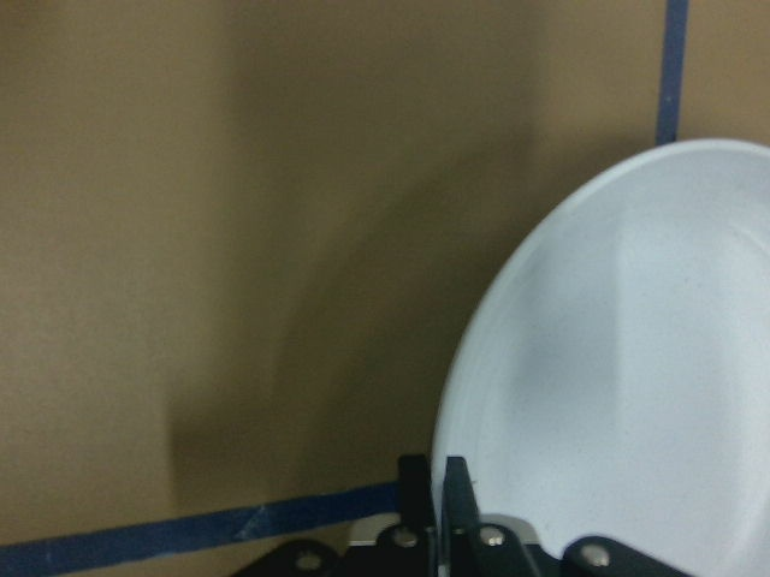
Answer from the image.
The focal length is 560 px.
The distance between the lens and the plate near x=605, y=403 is 198 millimeters.
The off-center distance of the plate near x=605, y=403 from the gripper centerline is 64 millimeters right.
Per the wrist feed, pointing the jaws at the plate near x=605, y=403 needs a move up.
